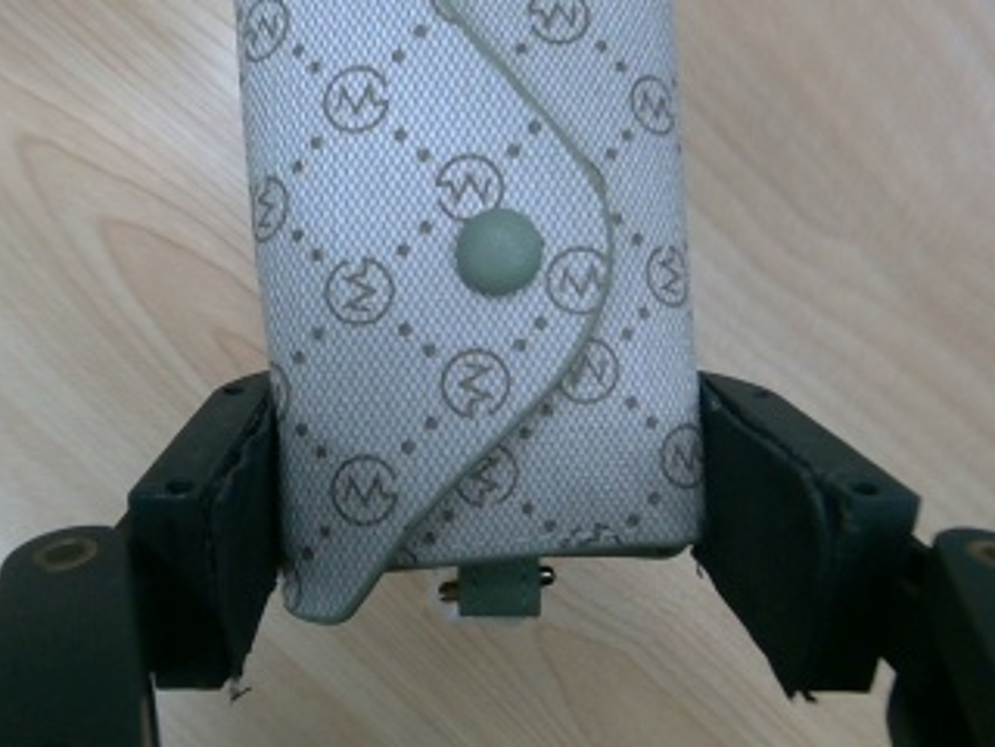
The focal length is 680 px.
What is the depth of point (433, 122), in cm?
8.0
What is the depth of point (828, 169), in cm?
18.0
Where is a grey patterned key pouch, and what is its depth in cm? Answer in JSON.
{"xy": [461, 132], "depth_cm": 8.0}
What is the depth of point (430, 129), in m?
0.080
